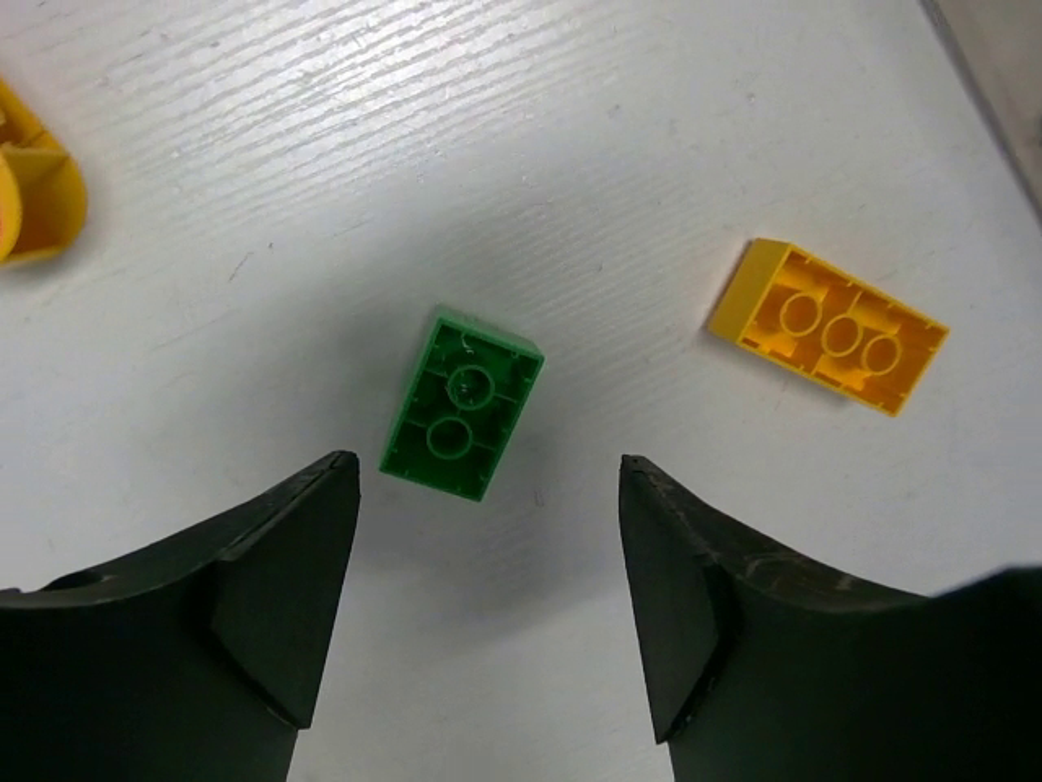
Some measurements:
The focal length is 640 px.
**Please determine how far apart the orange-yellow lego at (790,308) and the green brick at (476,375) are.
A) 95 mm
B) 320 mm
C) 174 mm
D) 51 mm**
A) 95 mm

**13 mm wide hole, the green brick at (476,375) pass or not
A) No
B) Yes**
A) No

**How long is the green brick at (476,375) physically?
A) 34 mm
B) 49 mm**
B) 49 mm

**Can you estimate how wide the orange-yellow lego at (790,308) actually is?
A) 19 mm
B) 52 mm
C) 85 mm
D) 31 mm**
D) 31 mm

